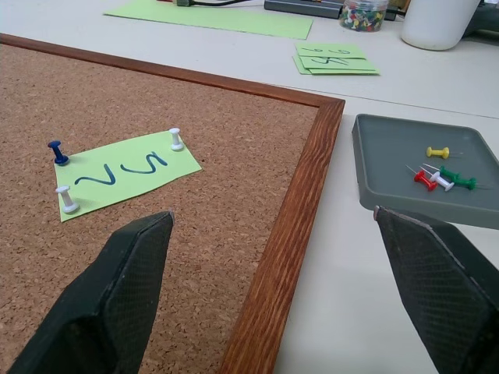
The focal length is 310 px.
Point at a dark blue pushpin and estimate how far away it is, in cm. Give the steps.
Pixel: (58, 152)
Edges: (52, 140), (63, 164)
Apparent span = √((63 − 52)² + (164 − 140)²) = 26 px
Actual span ≈ 1.5 cm
Distance = focal length × actual span ÷ apparent span = 310 × 1.5 ÷ 26 = 17.9 cm
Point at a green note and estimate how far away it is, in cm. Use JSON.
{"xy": [124, 172], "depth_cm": 17.9}
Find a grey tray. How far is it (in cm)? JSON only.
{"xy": [390, 157], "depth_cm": 20.7}
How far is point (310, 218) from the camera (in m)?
0.156
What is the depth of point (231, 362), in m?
0.108
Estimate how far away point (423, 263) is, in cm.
7.6
